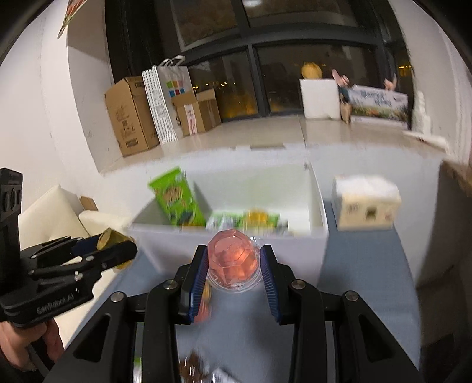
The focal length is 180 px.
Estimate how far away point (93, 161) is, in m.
0.681
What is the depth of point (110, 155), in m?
0.777
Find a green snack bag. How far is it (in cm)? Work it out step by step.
Position in the image: (174, 197)
Edges: (163, 174), (191, 225)
Apparent size = sqrt((191 - 163)^2 + (225 - 174)^2) = 58 px
Real size: about 11.7 cm
Distance from the camera = focal length * real size / apparent size = 180 * 11.7 / 58 = 36.3 cm
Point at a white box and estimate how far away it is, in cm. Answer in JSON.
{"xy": [287, 190], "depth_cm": 36.8}
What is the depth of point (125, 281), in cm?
30.4
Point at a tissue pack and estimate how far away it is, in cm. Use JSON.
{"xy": [366, 202], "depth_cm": 25.9}
